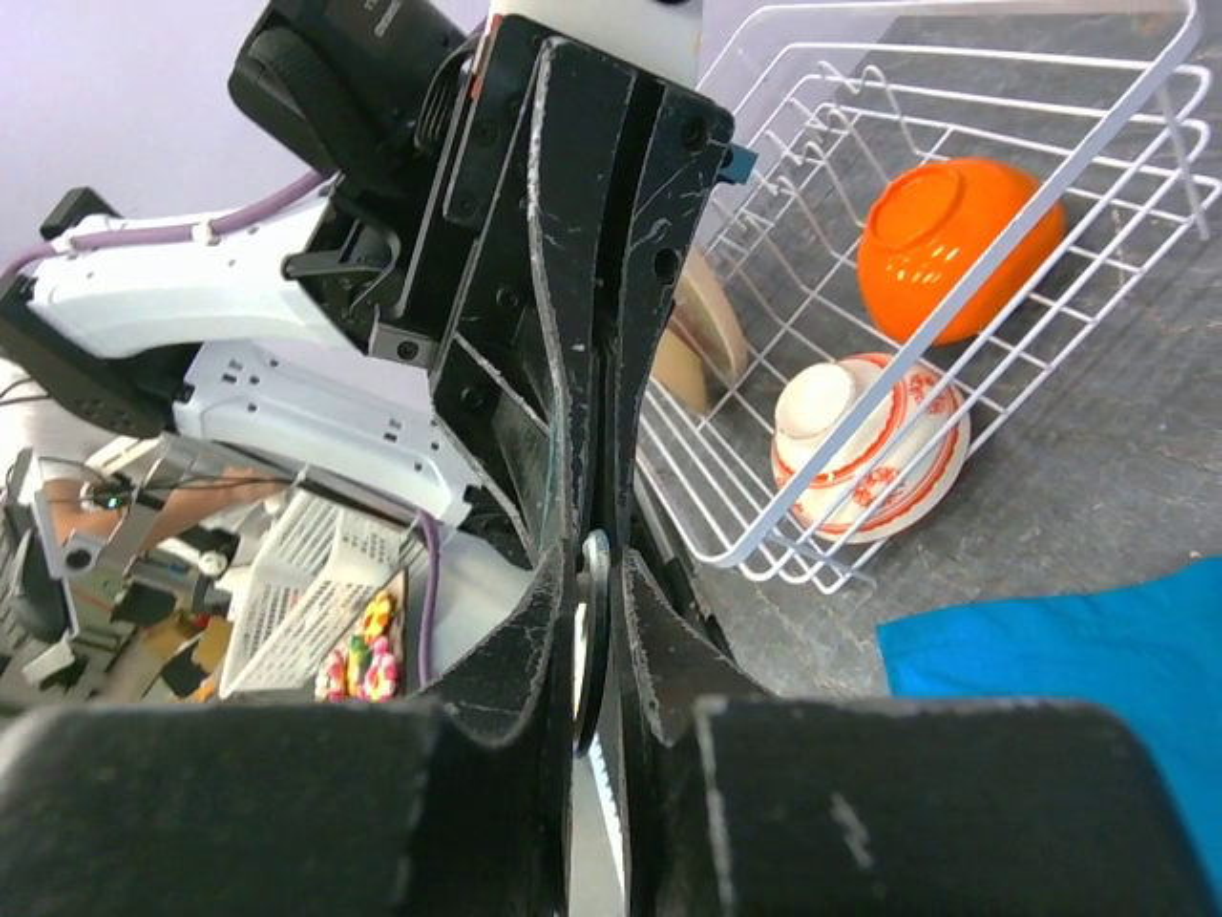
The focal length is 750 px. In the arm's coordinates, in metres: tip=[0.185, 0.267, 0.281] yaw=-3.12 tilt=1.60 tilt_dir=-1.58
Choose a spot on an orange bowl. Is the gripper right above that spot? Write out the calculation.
Orange bowl: pixel (955, 218)
Going straight down, the gripper lands at: (1110, 833)
Gap right in the image ≈ 0.071 m (measured in the arm's xy plane; from this camera angle, the point appears left of the landing spot)
Gap up in the image ≈ 0.273 m
Image right, in the arm's axes = (cos(yaw), sin(yaw)) = (cos(-3.12), sin(-3.12)) = (-1.000, -0.022)
Image up, in the arm's axes = (-sin(yaw), cos(yaw)) = (0.022, -1.000)
Move = gap right × image right + gap up × image up = 0.071 × (-1.000, -0.022) + 0.273 × (0.022, -1.000) = (-0.065, -0.275) m
Target = tip + move = (0.185, 0.267) + (-0.065, -0.275) = (0.120, -0.008) m
Distance to move = √((-0.065)² + (-0.275)²) = 0.283 m
Lined up (within 0.02 m)? 0.283 ≥ 0.02, so no
